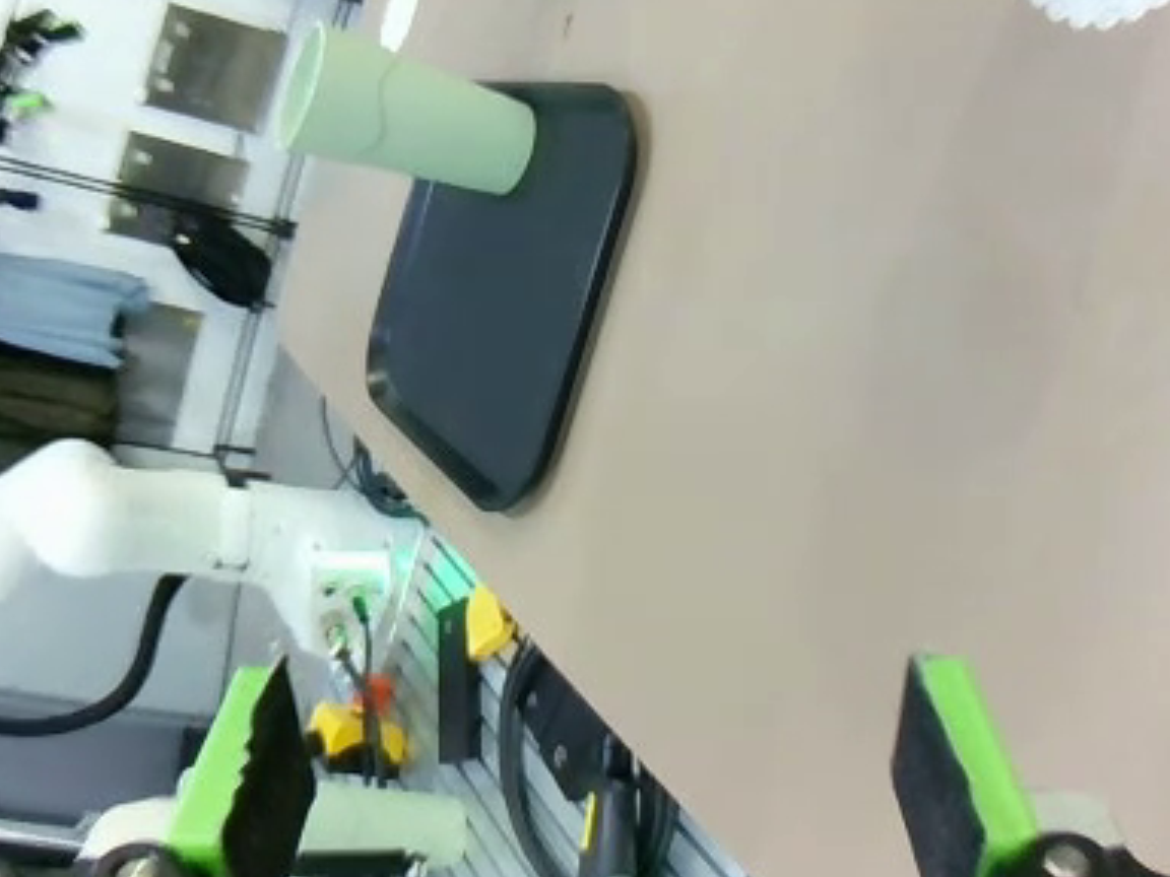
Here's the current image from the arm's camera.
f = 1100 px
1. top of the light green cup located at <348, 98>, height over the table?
Its top is 160 mm up.
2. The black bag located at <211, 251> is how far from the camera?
Roughly 4200 mm.
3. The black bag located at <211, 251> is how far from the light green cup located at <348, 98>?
The distance is about 3811 mm.
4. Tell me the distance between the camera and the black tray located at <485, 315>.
Approximately 730 mm.
